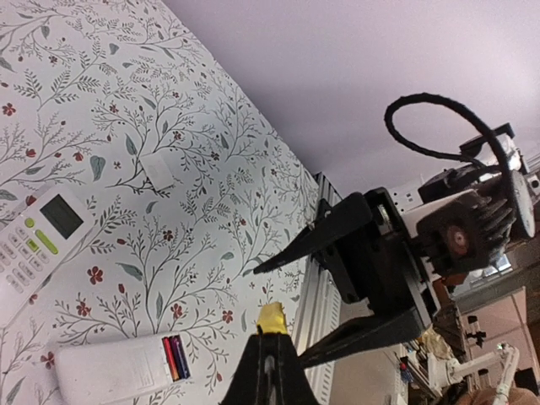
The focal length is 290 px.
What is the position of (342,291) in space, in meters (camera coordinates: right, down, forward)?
(0.058, 0.071, 0.210)

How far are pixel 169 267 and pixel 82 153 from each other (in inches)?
6.30

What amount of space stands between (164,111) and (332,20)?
435 millimetres

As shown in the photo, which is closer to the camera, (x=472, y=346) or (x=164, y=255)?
(x=164, y=255)

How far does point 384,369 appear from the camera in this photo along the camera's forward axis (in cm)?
58.9

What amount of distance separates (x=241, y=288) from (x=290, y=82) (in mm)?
506

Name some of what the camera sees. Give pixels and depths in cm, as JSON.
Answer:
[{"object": "open remote", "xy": [40, 240], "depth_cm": 18.8}]

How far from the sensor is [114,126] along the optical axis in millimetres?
320

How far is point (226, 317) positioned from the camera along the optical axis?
331 mm

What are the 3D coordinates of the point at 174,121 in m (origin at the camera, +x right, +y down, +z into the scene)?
(-0.143, -0.118, 0.414)

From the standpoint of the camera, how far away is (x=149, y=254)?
289 millimetres

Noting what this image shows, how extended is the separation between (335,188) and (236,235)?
0.475 m

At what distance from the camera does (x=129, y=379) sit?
19.3 cm

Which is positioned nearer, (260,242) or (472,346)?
(260,242)

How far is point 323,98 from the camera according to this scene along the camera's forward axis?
26.38 inches

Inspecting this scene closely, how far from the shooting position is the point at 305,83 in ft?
2.163

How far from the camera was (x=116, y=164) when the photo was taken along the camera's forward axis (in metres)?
0.301

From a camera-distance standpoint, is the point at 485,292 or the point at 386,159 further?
the point at 485,292
